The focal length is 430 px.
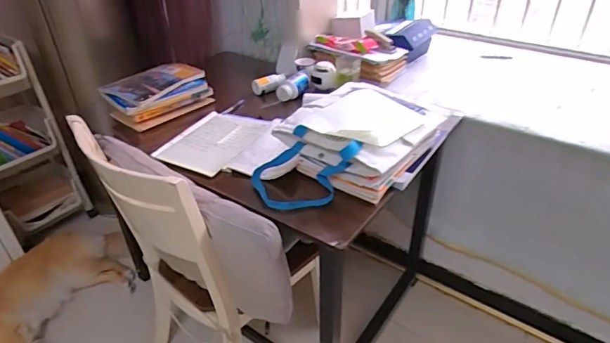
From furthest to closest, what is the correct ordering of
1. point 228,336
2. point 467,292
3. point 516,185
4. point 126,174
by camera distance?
point 467,292, point 516,185, point 228,336, point 126,174

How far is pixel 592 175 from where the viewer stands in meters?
1.07

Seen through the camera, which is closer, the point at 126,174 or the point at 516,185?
the point at 126,174

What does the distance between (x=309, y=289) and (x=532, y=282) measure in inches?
27.21

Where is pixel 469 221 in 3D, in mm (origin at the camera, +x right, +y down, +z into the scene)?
(518, 156, 1356)

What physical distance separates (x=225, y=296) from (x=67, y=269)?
944mm

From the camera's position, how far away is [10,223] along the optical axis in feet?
5.84

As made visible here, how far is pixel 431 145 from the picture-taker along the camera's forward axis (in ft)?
3.26

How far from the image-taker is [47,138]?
178.8 centimetres

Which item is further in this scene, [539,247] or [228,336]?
[539,247]

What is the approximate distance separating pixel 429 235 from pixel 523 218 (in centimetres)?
30.4

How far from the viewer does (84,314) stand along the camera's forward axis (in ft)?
5.10

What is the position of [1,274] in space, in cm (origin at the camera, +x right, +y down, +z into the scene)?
(-111.9, 37.9, 158.1)

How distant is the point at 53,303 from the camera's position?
1.56 metres

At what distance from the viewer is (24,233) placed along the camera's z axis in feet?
6.02

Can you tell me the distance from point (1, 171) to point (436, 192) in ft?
5.31

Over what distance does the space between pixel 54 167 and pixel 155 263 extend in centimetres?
99.7

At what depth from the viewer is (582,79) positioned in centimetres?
128.3

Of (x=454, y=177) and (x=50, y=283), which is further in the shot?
(x=50, y=283)

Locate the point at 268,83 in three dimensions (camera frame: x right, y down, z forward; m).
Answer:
(-0.111, -0.268, 1.318)

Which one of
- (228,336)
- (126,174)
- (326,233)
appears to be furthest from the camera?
(228,336)

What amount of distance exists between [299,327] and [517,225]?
76.1cm

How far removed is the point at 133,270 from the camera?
5.503 ft
